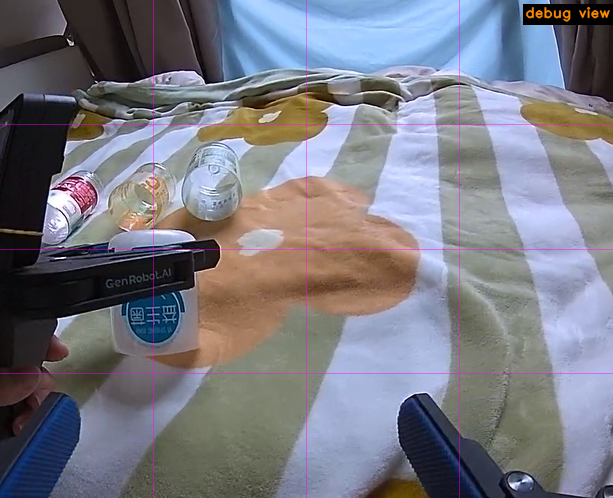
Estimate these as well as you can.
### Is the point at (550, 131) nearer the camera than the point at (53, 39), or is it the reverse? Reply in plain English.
The point at (550, 131) sits closer.

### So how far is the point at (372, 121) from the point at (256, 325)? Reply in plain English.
450 millimeters

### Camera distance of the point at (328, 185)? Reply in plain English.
The point at (328, 185) sits about 449 millimeters away.

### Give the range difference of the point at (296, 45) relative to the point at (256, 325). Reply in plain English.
Close to 891 millimeters.

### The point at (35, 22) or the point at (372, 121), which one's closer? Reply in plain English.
The point at (372, 121) is closer.

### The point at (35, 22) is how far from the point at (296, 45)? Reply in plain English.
957 millimeters

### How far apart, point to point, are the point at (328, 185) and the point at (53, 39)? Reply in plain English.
Close to 1290 millimeters.

